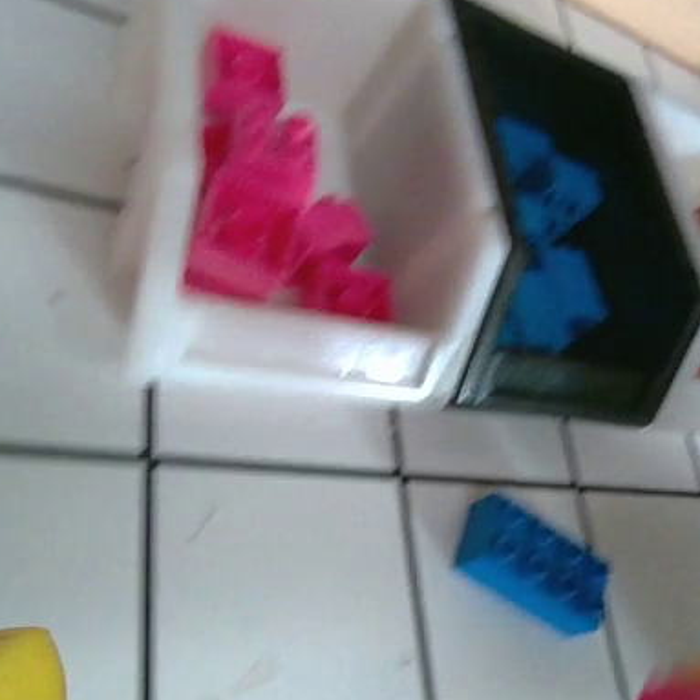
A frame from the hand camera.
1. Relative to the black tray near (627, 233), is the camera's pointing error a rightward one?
no
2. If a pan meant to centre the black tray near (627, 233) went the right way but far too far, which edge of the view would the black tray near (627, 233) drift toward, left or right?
left
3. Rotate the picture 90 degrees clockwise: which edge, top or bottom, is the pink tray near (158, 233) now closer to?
top
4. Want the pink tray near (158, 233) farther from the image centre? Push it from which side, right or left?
right
